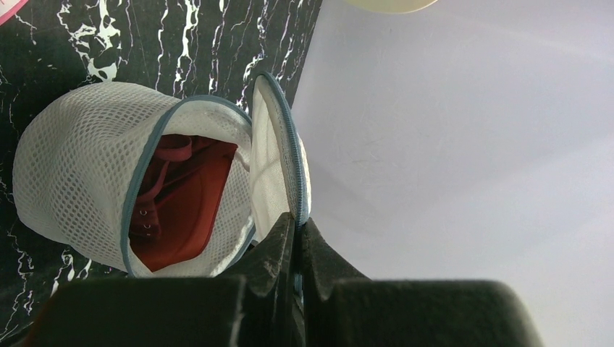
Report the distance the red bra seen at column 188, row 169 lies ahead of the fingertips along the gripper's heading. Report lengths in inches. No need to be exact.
around 4 in

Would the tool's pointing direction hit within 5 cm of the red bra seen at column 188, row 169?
no

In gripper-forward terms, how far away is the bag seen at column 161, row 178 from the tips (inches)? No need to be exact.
around 3 in

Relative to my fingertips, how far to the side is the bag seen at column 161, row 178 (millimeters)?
left by 120 mm

